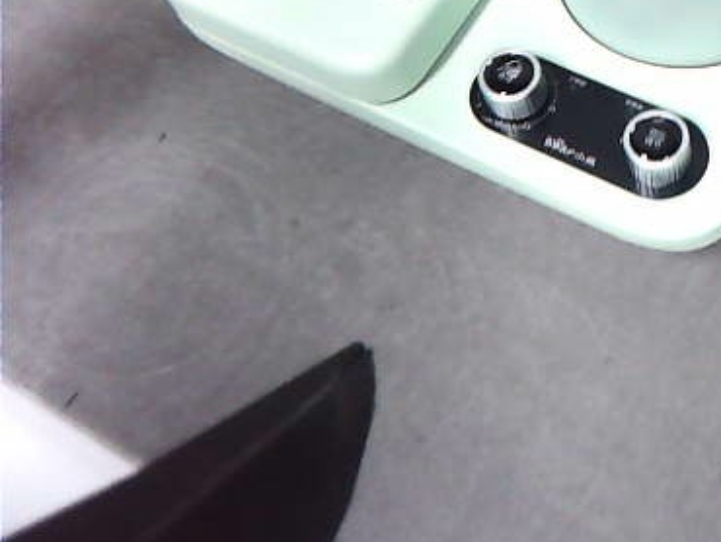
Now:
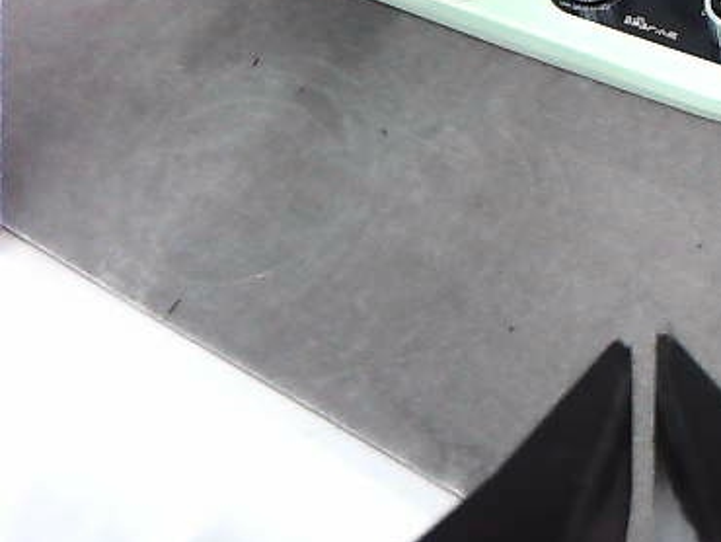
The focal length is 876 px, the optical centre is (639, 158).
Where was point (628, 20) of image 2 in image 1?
[549, 141]
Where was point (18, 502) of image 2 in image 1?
out of view
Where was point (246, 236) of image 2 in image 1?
[148, 328]
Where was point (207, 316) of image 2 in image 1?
[106, 413]
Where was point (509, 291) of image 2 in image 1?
[419, 400]
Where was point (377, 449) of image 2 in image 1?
out of view
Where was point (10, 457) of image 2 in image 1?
out of view
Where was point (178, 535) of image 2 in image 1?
out of view
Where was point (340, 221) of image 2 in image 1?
[247, 317]
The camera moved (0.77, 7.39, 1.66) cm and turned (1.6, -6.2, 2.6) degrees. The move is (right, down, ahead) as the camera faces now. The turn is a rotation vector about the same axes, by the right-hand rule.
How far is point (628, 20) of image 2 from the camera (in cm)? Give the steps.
Same point in image 1: (549, 141)
Lens distortion: small
Corrected for the turn = (549, 141) rotated by (-1.6, 6.2, -2.6) degrees = (644, 167)
Shift in y = 167 − 20 = 147 px
Pixels from centre = 167 − 158 = 9 px
Depth = (focal length × move down − pixels from centre × move ahead) / shift = (876 × 7.39 − 9 × 1.66) / 147 = (6473.64 − 14.94) / 147 = 6458.7 / 147 = 43.9 cm
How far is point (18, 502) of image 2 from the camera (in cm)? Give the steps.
Same point in image 1: out of view, so can't triangulate
Estimated depth ≈ 43.7 cm
